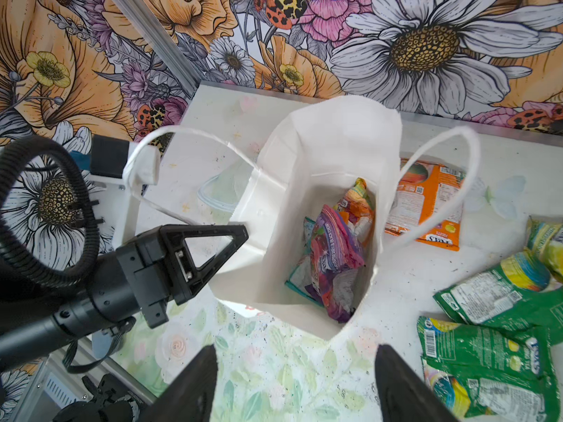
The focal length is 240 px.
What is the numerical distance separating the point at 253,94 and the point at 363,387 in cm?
67.5

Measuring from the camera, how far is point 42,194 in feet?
1.80

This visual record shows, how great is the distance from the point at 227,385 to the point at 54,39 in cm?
71.9

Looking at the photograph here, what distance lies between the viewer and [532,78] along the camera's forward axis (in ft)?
1.17

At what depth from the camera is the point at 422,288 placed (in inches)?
15.49

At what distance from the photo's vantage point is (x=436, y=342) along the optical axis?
341 mm

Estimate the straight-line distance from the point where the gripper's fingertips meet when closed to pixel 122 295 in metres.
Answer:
0.17

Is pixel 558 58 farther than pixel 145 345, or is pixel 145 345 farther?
pixel 145 345

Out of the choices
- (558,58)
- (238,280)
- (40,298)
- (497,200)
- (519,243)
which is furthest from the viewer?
(497,200)

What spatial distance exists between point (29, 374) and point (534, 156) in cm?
120.2

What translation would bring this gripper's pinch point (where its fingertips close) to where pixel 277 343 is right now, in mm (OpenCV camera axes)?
(-12, 185, 354)

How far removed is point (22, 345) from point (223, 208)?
1.374ft

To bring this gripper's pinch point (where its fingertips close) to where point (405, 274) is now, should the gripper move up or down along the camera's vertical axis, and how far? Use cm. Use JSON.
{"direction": "down", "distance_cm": 5.3}

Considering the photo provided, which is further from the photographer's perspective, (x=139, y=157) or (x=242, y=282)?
(x=242, y=282)

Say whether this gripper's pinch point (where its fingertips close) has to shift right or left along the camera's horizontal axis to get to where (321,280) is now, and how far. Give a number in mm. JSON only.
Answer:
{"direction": "right", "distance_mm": 48}

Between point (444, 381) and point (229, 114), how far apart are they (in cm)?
70.4

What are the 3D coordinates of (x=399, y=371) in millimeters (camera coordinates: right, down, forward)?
(37, 47, 69)

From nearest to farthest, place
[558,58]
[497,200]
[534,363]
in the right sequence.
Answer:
[534,363], [558,58], [497,200]

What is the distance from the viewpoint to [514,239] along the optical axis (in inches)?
14.65

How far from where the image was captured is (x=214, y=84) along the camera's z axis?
2.410 ft

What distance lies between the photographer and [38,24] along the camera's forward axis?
49.0 centimetres

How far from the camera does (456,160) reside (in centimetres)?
44.1

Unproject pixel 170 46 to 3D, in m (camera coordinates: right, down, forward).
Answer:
(-0.294, -0.412, 0.679)

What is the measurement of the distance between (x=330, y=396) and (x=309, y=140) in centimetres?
39.5

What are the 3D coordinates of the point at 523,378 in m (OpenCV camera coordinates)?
(0.323, 0.209, 0.284)

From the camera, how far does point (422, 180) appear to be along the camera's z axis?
415 mm

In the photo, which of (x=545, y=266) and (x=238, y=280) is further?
(x=545, y=266)
